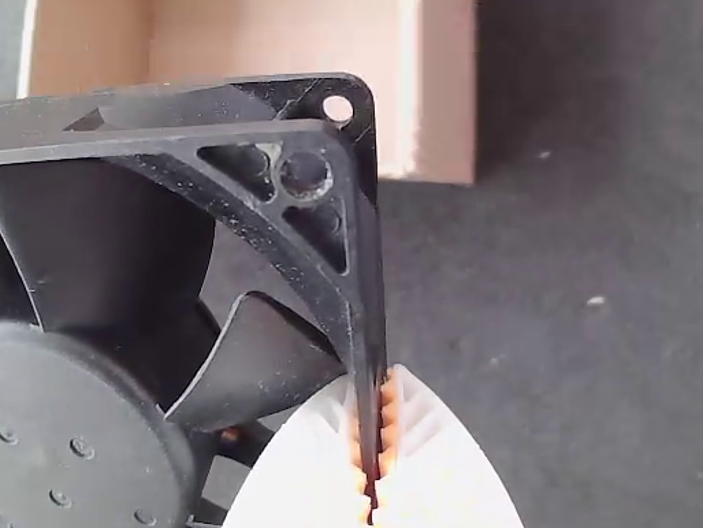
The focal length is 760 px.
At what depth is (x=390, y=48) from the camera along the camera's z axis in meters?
0.329

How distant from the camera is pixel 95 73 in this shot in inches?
13.44

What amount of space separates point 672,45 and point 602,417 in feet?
0.527

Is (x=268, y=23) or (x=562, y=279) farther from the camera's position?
(x=268, y=23)

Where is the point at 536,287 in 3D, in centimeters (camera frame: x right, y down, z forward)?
(7.7, 1.0, 30.6)

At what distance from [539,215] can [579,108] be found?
0.048m

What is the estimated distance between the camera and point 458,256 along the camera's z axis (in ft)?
1.040

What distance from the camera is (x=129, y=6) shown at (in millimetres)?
357

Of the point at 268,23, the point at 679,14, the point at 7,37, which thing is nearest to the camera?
the point at 679,14

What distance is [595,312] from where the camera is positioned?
0.975 ft

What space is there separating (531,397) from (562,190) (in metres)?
0.088

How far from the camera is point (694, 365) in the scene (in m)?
0.282

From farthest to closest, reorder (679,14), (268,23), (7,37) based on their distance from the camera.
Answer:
(7,37) → (268,23) → (679,14)

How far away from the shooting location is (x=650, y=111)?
284mm

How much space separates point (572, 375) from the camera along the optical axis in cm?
30.2

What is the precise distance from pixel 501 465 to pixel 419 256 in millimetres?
99

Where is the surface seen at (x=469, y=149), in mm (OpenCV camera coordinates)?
(48, -47, 302)

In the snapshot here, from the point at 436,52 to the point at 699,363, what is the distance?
166mm

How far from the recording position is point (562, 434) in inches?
11.98

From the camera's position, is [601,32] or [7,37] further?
[7,37]

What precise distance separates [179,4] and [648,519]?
34.3cm

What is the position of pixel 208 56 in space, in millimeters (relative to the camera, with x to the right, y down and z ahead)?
(-73, -105, 364)

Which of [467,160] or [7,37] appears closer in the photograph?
[467,160]
